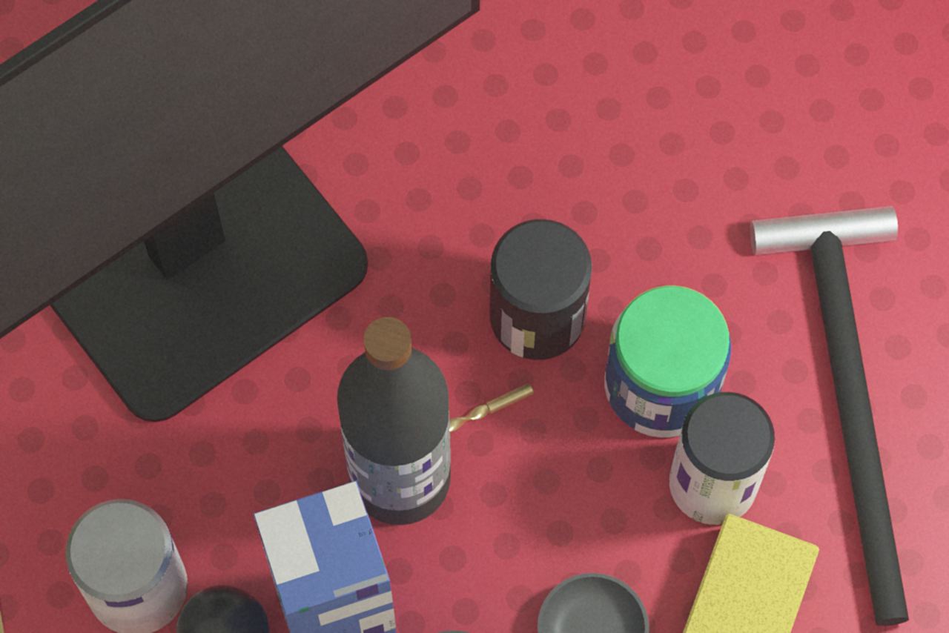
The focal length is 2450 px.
- Please report the distance between the lens and the can at (721, 456).
- 5.6 ft
- What's the distance to point (362, 238) from the camera position?
- 6.3 ft
- Compute the depth of the jar at (665, 359) in camera coordinates.
- 5.8 ft
- Give the depth of point (227, 236) relative to the camera.
- 6.2 ft
- What's the camera's distance to point (12, 446)?
- 6.1 ft
- Which object, point (670, 192) or point (355, 616), has more distance to the camera?
- point (670, 192)
- Looking at this photo, what's the depth of point (683, 585)?
- 5.9 ft
- Find the distance between point (136, 547) and the camera.
- 5.6 ft
